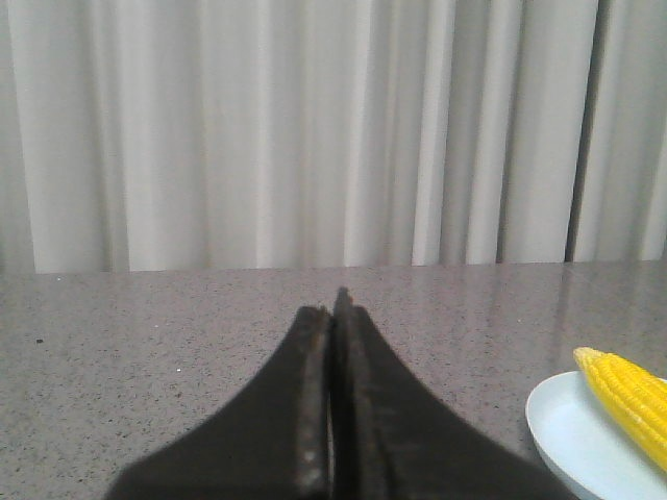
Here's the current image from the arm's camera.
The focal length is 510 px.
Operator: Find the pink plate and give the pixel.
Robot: I don't see a pink plate.
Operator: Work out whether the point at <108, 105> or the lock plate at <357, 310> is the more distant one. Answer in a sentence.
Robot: I can't tell, because I don't see any lock plate.
